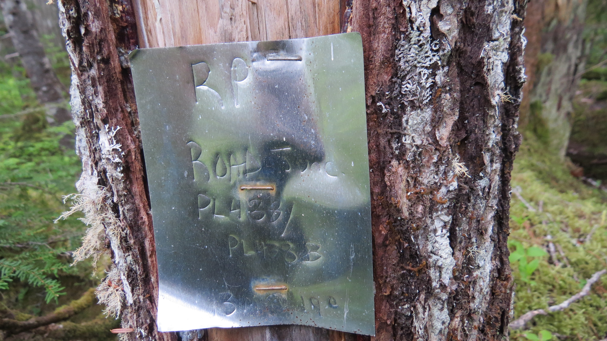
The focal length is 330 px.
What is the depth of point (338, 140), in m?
0.10
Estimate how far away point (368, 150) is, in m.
0.10
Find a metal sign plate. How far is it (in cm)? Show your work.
Pixel: (259, 183)
Edges: (237, 42), (278, 324)
Span in the image = √((278 - 237)² + (324 - 42)²) = 285 px
True span ≈ 9.3 cm
Distance = focal length · true span / span in the image = 330 · 9.3 / 285 = 10.8 cm
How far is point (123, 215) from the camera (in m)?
0.12
